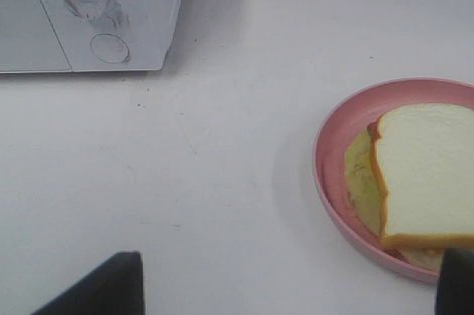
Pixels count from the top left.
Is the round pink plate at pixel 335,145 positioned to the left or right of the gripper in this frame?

right

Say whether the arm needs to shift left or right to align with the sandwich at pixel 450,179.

right

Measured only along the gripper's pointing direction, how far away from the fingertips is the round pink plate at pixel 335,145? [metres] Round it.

0.32 m

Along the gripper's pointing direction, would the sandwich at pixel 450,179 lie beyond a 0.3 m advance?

nope

